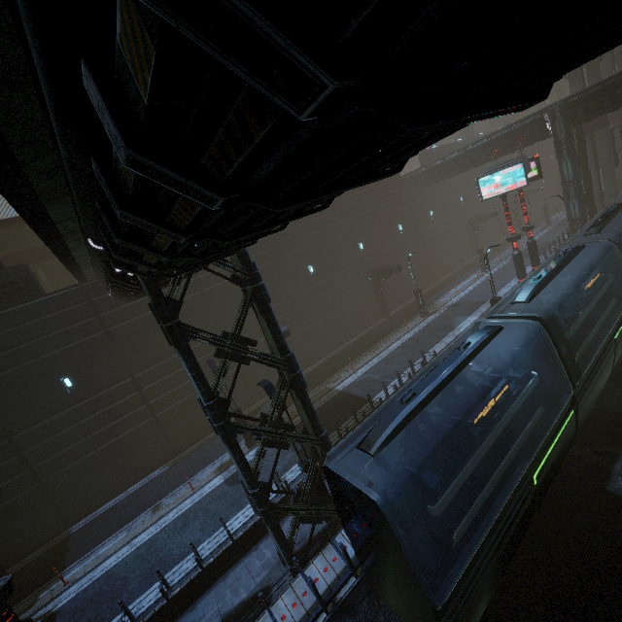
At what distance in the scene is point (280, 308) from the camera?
24281 millimetres

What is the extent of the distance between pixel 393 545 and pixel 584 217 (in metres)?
28.8

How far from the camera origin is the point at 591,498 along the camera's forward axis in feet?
32.8

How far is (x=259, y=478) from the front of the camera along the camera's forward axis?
15086mm

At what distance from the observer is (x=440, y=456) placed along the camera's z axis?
25.8 ft

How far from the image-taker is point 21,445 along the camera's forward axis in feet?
52.6

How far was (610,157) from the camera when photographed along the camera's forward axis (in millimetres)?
28359

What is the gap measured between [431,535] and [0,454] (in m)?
20.2

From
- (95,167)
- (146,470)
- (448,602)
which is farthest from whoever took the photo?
(146,470)

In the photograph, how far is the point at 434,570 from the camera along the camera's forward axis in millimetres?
7516

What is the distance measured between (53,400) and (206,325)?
9034 mm

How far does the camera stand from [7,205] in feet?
77.2

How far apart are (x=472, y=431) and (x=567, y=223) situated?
4257 cm

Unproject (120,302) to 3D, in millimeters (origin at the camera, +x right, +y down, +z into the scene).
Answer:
(-11302, -491, 18500)

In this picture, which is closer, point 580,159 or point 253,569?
point 253,569

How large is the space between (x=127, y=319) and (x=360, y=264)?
19.2 metres

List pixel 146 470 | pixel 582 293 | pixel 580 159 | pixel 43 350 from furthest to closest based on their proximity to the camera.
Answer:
pixel 580 159 → pixel 146 470 → pixel 43 350 → pixel 582 293

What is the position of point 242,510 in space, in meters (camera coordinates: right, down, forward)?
(-2.98, 8.70, 13.55)

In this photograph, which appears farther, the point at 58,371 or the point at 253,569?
the point at 58,371

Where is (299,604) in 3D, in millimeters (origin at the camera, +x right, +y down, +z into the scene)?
(-316, 8274, 8781)

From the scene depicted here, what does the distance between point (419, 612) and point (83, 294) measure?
20053 mm

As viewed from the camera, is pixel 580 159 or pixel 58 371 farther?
pixel 580 159

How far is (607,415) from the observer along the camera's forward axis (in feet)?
41.2
